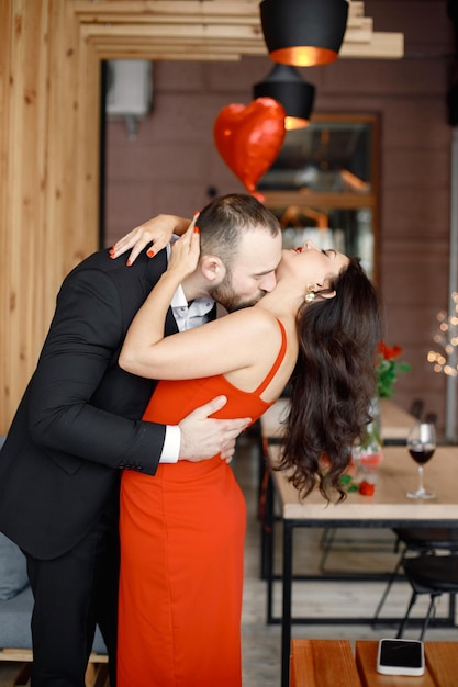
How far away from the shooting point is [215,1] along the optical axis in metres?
3.95

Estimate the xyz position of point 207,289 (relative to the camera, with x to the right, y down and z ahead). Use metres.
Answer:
(-0.05, -0.13, 2.00)

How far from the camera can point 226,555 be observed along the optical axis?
2025 mm

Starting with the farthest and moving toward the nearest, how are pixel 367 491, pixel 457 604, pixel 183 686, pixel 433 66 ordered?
1. pixel 433 66
2. pixel 457 604
3. pixel 367 491
4. pixel 183 686

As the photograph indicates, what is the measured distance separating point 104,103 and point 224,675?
3635 millimetres

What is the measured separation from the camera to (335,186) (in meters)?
8.70

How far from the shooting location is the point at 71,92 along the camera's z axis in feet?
12.7

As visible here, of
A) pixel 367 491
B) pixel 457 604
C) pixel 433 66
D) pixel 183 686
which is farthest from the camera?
pixel 433 66

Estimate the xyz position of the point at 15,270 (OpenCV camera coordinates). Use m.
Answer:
(-0.85, -0.29, 3.28)

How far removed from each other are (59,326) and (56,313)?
0.07 meters

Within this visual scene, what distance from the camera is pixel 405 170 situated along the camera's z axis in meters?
8.47

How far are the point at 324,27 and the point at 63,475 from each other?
210 centimetres

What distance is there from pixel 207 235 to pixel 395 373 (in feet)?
5.74

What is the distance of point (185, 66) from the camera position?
836cm

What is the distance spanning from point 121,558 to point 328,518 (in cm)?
94

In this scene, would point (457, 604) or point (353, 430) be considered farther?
point (457, 604)

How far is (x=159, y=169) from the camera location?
8.54 metres

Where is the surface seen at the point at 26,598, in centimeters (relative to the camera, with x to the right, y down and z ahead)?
(-69, 87, 280)

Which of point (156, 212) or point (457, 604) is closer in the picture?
point (457, 604)

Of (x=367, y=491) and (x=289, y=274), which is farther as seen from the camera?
(x=367, y=491)

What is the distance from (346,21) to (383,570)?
9.36 feet

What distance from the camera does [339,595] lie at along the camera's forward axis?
161 inches

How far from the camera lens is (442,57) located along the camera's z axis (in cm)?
833
